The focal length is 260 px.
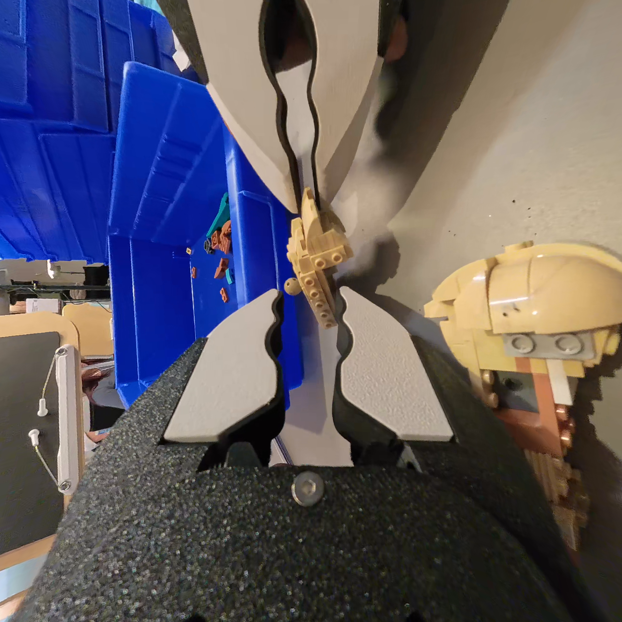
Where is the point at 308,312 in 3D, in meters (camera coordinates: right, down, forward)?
(-0.002, 0.001, 0.195)

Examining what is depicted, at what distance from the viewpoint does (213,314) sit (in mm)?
338

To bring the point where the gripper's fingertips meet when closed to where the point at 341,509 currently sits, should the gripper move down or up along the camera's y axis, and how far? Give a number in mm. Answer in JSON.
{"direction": "down", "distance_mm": 45}

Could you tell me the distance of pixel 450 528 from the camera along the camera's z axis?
44 millimetres

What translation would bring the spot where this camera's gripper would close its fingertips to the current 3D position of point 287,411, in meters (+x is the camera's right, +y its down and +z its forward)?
(-0.020, 0.095, 0.077)

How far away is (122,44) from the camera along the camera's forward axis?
0.274 metres

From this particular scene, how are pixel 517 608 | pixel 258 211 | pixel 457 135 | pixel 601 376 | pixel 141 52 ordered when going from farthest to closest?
pixel 141 52
pixel 258 211
pixel 457 135
pixel 601 376
pixel 517 608

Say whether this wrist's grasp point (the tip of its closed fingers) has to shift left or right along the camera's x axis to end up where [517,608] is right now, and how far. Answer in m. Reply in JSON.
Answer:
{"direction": "right", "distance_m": 0.030}

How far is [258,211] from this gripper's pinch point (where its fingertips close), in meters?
0.071

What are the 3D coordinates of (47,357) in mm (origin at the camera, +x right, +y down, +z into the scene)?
(-412, 73, 407)

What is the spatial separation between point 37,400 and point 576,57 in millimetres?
617

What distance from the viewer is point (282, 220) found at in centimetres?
18.5

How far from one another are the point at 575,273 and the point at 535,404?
0.163 ft

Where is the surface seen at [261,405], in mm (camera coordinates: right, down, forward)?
(-13, 25, 70)

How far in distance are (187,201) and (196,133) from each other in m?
0.102

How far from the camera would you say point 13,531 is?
341 millimetres

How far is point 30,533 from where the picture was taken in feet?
1.137

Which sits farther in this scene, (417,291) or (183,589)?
(417,291)

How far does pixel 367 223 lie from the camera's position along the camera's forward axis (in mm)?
150

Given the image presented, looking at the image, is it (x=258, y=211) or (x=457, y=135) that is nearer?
(x=457, y=135)

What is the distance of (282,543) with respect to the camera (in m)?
0.043

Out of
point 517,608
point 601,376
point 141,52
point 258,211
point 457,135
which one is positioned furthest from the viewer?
point 141,52

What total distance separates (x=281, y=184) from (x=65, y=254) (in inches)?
18.76

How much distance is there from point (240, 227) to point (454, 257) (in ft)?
0.397

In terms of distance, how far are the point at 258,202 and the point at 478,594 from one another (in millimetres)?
184

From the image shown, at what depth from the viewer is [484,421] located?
0.066 meters

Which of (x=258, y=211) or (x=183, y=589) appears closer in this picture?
(x=183, y=589)
